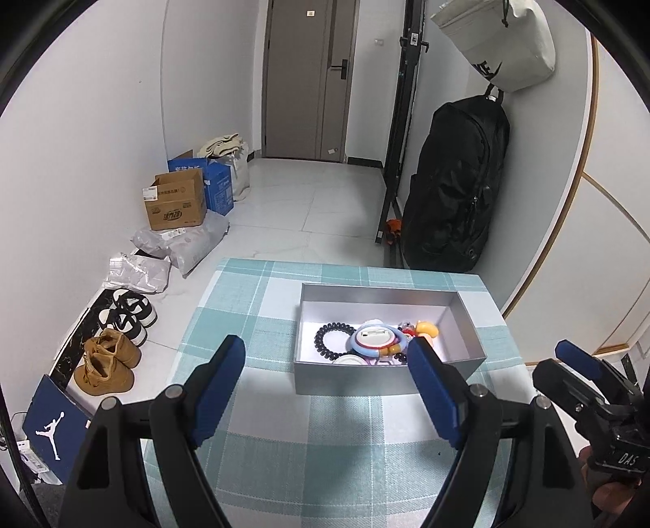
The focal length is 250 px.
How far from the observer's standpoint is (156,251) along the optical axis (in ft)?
2.999

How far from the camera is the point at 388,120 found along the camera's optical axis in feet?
6.506

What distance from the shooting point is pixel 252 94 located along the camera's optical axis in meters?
1.841

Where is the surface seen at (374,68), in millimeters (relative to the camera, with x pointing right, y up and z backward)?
(454, 1893, -1652)

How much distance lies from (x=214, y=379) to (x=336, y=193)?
173.0 cm

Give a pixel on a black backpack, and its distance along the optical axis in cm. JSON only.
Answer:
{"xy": [455, 195], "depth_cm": 43.0}

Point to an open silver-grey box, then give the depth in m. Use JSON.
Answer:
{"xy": [390, 377], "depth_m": 0.201}

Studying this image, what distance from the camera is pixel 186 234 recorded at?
3.111 feet

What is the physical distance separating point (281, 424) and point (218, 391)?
155 millimetres

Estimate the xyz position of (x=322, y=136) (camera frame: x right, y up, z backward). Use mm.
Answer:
(-19, 1364, -2158)

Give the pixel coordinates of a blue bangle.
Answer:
(375, 339)

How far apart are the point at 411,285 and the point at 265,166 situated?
6.933 feet

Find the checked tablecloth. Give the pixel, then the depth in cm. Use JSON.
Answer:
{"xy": [284, 446], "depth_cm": 18.2}

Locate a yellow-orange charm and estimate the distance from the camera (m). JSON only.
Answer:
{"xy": [426, 328], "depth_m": 0.258}

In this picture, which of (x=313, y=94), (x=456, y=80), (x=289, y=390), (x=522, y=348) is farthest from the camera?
(x=313, y=94)

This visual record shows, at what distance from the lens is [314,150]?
2264 millimetres

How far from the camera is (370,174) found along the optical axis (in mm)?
2127

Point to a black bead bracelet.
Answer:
(331, 339)

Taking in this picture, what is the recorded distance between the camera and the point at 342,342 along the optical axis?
0.275 metres

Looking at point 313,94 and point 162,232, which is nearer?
point 162,232

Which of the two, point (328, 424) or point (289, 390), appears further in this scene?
point (289, 390)

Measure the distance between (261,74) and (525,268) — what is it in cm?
251.8

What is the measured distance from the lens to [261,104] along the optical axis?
6.342 ft
